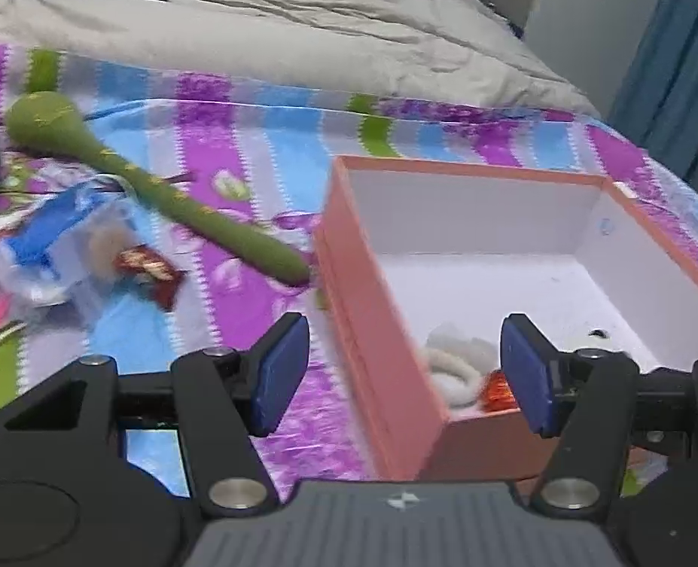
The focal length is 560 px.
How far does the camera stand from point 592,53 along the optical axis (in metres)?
2.103

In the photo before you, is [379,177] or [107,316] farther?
[379,177]

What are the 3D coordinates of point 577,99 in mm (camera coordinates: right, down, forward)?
(488, -386, 1085)

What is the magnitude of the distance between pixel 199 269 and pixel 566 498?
19.61 inches

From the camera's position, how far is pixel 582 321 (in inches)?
22.99

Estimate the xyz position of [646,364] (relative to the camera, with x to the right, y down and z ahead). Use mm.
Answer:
(311, 96, 536)

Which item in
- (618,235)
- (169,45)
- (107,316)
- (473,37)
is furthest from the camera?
(473,37)

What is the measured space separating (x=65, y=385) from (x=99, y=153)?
570 mm

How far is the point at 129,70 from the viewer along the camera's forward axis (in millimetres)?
680

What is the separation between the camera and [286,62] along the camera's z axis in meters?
0.769

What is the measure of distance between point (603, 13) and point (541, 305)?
6.464 feet

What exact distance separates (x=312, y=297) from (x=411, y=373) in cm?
20.9

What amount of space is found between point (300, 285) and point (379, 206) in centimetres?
11.4

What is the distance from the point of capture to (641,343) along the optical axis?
56.1cm

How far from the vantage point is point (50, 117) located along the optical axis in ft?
1.935

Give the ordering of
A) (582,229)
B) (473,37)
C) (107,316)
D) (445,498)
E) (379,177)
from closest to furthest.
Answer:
(445,498)
(107,316)
(379,177)
(582,229)
(473,37)

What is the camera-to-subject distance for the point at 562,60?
2.074 meters

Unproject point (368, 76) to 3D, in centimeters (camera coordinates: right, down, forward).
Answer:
(2.7, -31.6, 82.2)

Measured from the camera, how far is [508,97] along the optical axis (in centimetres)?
94.4

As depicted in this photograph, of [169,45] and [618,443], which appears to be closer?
[618,443]

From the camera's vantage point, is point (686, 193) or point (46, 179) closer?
point (46, 179)

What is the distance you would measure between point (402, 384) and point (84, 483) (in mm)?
303

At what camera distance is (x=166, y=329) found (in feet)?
1.531
